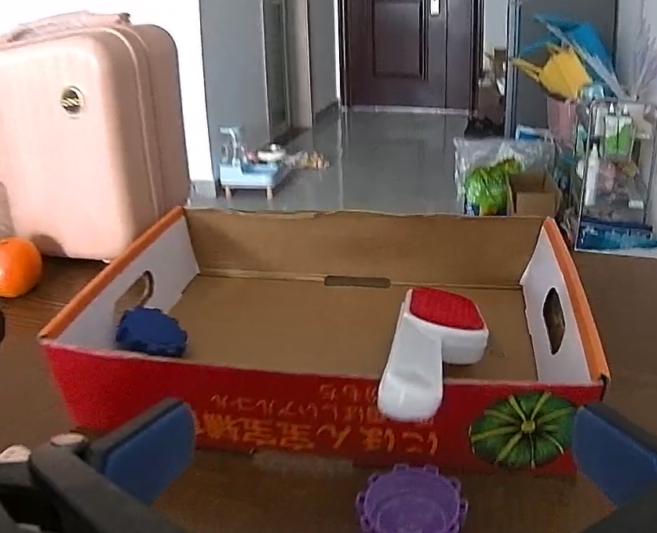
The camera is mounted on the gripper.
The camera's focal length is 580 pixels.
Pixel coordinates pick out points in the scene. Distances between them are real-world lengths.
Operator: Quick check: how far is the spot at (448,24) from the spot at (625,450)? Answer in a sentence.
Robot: Taking depth into account, the spot at (448,24) and the spot at (625,450) are 469.6 centimetres apart.
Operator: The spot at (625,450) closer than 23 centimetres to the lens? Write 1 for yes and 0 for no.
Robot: 1
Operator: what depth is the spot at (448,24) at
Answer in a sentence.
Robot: The depth of the spot at (448,24) is 427.9 centimetres.
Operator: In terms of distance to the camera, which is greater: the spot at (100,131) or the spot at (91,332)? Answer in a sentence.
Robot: Depth comparison of the spot at (100,131) and the spot at (91,332): the farther is the spot at (100,131).
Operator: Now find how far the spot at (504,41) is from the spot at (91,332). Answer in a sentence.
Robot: The spot at (504,41) lies at a distance from the spot at (91,332) of about 449.7 centimetres.
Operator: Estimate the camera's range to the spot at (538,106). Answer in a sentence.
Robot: The distance between the camera and the spot at (538,106) comes out to 271.5 centimetres.
